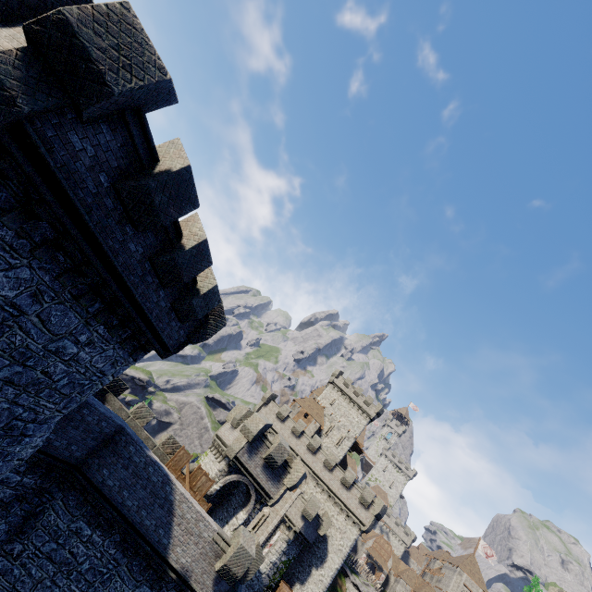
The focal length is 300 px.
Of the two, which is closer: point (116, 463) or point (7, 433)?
point (7, 433)

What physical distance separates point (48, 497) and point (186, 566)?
8.17m

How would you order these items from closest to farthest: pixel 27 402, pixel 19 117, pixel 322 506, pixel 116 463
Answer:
1. pixel 19 117
2. pixel 27 402
3. pixel 116 463
4. pixel 322 506

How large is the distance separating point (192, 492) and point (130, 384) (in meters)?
59.0

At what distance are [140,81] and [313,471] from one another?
4409cm

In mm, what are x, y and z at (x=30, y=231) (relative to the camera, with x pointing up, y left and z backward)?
(1428, 5886, -6574)

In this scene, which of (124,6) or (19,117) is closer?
(19,117)

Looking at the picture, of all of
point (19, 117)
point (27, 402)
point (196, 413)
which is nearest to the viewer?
point (19, 117)

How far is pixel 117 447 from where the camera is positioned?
16.0 m

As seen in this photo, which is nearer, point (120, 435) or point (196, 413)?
point (120, 435)

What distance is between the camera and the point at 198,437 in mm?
74562

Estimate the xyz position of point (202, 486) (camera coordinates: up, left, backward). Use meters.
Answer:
(-13.45, 6.64, -20.94)

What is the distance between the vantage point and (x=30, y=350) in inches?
330

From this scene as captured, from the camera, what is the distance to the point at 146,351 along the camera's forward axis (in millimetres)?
12539

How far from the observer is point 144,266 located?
29.5 feet

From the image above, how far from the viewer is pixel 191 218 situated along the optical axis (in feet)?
32.5

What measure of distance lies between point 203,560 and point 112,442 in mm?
8585

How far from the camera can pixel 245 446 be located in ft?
75.5

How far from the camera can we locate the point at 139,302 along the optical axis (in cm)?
962

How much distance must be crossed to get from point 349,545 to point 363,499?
511cm

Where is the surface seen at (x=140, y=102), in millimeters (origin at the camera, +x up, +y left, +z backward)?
(3943, 3172, -6023)

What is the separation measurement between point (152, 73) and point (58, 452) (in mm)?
16703

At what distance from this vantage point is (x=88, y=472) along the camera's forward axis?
1533 centimetres
